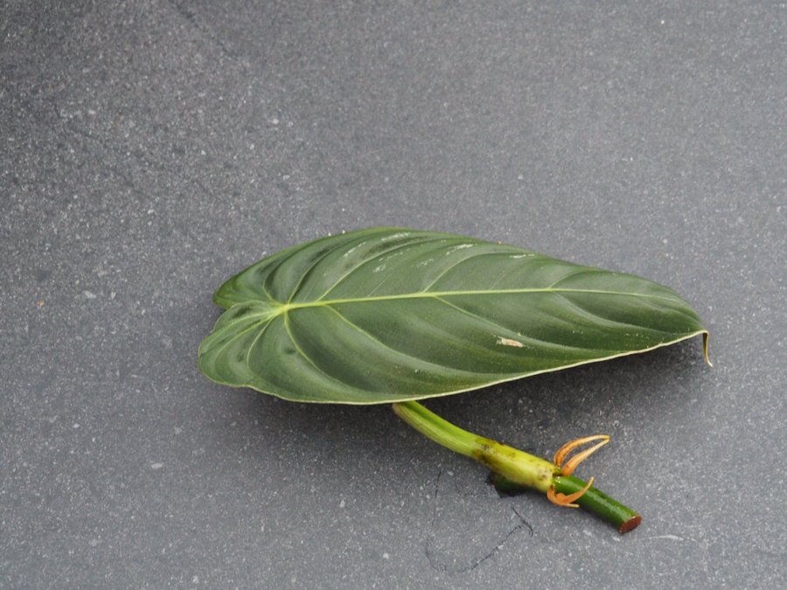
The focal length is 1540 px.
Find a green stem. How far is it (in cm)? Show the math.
Location: (514, 466)
Opposite edges: (393, 408), (638, 524)
Apparent span = sqrt((638 - 393)^2 + (524 - 408)^2) = 271 px
Actual span: about 12.1 cm
Depth = focal length * actual span / apparent span = 1540 * 12.1 / 271 = 68.8 cm
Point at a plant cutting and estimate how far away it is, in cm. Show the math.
Location: (436, 336)
Opposite edges: (216, 301), (706, 357)
Apparent span = sqrt((706 - 216)^2 + (357 - 301)^2) = 493 px
Actual span: about 20.9 cm
Depth = focal length * actual span / apparent span = 1540 * 20.9 / 493 = 65.3 cm
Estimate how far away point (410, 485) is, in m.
0.710
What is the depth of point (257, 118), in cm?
77.3
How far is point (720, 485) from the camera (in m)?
0.703
